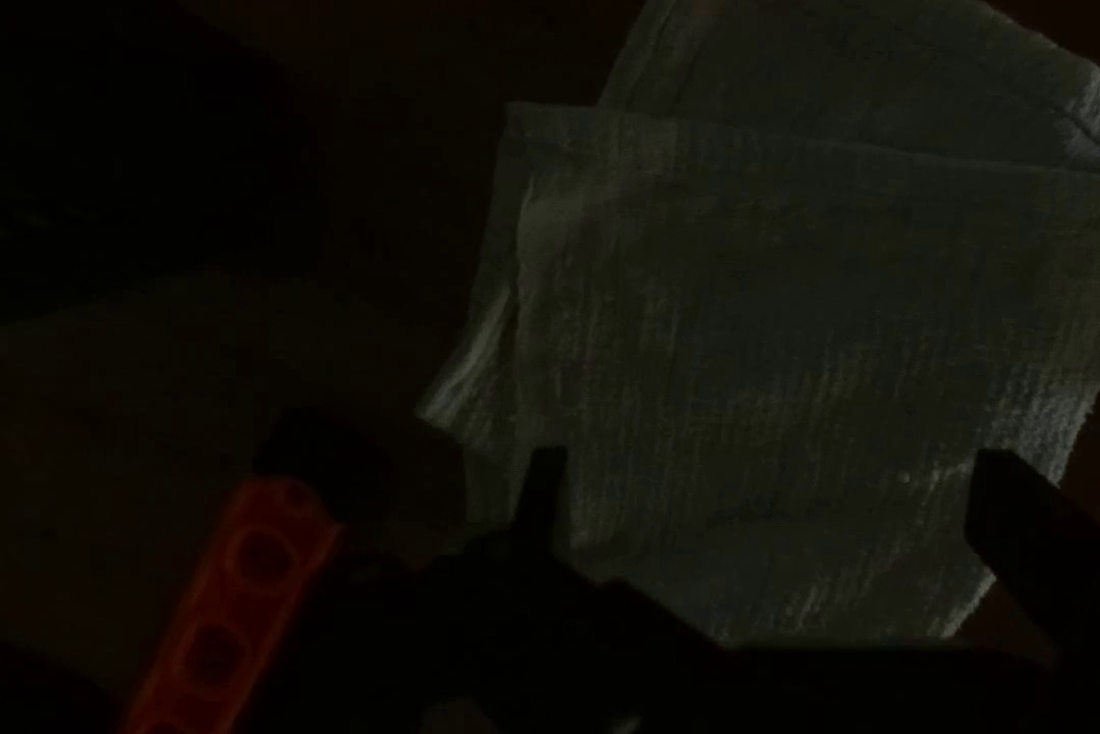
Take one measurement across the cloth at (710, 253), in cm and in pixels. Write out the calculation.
True size ≈ 20.4 cm
Endpoints: (501, 141), (1073, 448)
Size in pixels = √((1073 - 501)² + (448 - 141)²) = 649 px
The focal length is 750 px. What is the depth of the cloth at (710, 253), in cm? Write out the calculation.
Distance from the camera = focal length · true size / size in pixels = 750 · 20.4 / 649 = 23.6 cm
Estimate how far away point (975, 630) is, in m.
0.27
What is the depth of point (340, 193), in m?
0.25
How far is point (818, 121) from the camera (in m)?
0.23
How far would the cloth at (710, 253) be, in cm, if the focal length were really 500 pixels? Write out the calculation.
Distance from the camera = focal length · true size / size in pixels = 500 · 20.4 / 649 = 15.7 cm
